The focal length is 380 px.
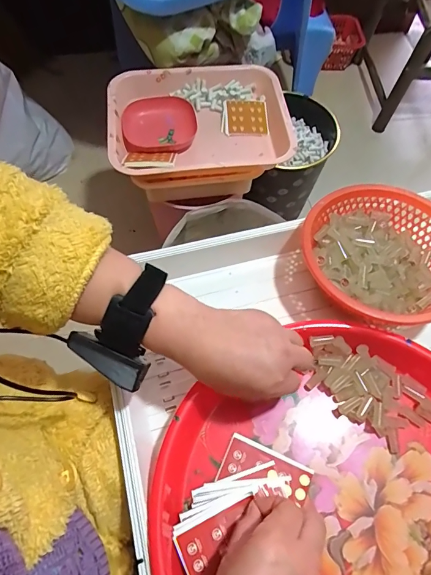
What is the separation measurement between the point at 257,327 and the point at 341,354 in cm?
12.7

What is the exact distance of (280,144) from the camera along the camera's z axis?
692 mm

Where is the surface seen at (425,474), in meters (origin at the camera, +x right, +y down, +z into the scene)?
(0.199, 0.177, 0.356)

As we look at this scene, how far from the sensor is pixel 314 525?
0.958ft

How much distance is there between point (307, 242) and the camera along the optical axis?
41.1 cm

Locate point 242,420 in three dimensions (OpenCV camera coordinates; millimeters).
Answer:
(27, 134, 377)

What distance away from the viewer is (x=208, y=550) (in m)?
0.313

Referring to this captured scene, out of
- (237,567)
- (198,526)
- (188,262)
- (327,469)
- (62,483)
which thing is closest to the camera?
(237,567)

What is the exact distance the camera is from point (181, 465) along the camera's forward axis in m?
0.357

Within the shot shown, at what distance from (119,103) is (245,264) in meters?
0.458

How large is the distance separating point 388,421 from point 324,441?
6.7cm

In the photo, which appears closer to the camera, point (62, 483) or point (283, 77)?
point (62, 483)

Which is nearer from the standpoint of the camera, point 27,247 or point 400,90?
point 27,247

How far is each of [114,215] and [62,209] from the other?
0.528 metres

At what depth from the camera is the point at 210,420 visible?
37.6 centimetres

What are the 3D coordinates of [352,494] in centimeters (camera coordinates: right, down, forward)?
(12.7, 19.1, 34.8)

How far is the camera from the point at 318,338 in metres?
0.390

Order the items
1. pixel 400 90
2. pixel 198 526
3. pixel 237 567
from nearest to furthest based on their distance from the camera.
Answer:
pixel 237 567, pixel 198 526, pixel 400 90

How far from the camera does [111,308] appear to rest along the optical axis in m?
0.291

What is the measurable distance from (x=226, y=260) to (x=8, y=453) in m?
0.299

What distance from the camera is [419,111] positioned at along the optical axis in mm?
1320

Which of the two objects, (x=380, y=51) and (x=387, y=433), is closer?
(x=387, y=433)

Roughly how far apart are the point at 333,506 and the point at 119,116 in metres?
0.704
